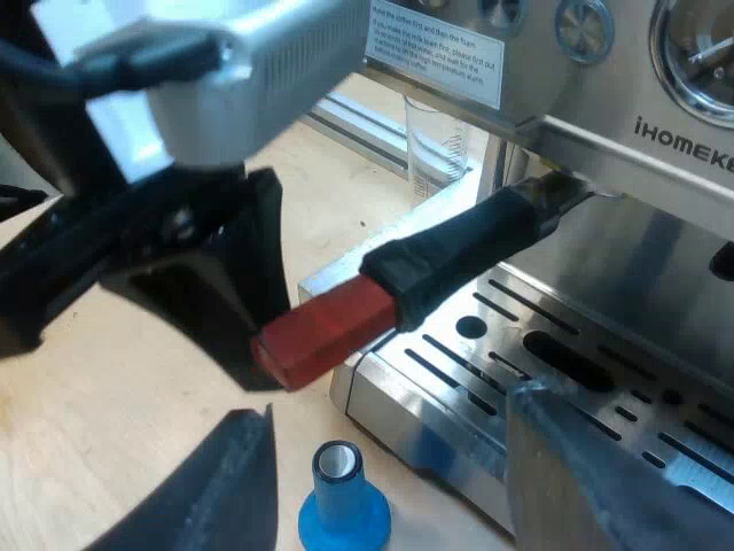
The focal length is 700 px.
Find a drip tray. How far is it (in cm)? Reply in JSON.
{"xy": [574, 379], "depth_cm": 38.5}
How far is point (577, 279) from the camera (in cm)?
41.6
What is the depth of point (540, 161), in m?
0.257
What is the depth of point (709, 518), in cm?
7.5
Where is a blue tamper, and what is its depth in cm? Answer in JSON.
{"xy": [342, 505], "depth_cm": 34.3}
